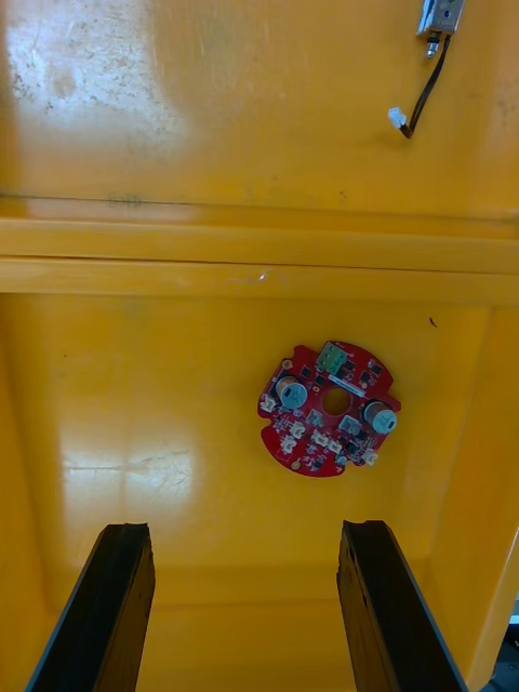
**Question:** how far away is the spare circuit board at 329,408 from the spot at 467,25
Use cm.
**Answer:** approx 22.2 cm

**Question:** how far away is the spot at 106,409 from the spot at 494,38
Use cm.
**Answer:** approx 30.0 cm

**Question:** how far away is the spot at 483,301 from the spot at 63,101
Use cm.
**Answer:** approx 22.7 cm

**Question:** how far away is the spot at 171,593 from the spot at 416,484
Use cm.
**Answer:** approx 20.7 cm

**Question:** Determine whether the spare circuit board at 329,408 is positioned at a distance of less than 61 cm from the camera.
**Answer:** Yes

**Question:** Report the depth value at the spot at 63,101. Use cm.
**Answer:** It's 21.1 cm away.

